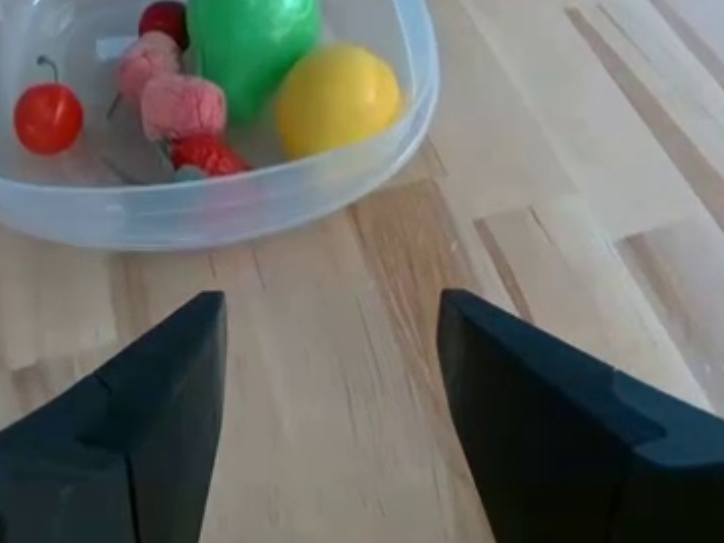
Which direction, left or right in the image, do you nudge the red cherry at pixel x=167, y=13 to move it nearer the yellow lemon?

right

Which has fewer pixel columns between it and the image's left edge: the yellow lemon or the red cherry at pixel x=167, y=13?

the red cherry

